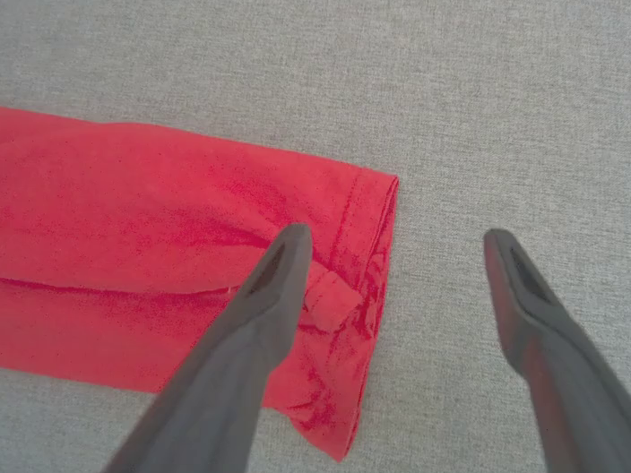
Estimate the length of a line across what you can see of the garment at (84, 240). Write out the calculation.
Real size ~ 12.5 cm
Opposite edges: (56, 376), (110, 123)
Size in pixels = sqrt((110 - 56)**2 + (376 - 123)**2) = 259 px
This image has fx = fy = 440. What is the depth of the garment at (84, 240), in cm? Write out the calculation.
Distance from the camera = focal length * real size / size in pixels = 440 * 12.5 / 259 = 21.2 cm
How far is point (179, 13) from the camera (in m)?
0.257
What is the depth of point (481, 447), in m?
0.192
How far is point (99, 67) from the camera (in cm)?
24.9
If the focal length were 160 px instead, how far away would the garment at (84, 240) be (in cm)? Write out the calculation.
Distance from the camera = focal length * real size / size in pixels = 160 * 12.5 / 259 = 7.7 cm
